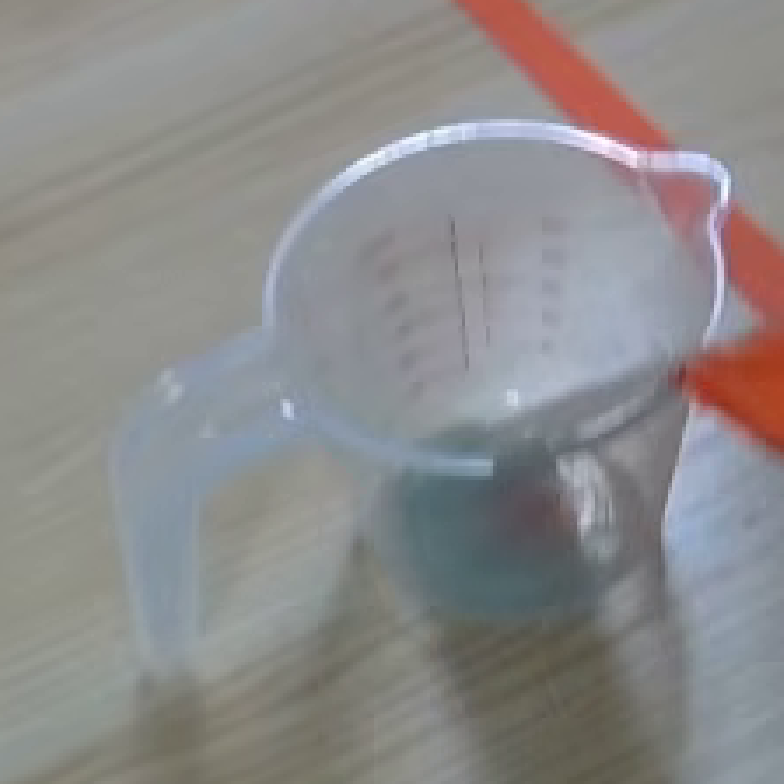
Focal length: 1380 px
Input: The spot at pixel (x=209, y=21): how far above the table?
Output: Its height is 0.0 inches.
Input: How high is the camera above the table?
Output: It's 11.5 inches up.
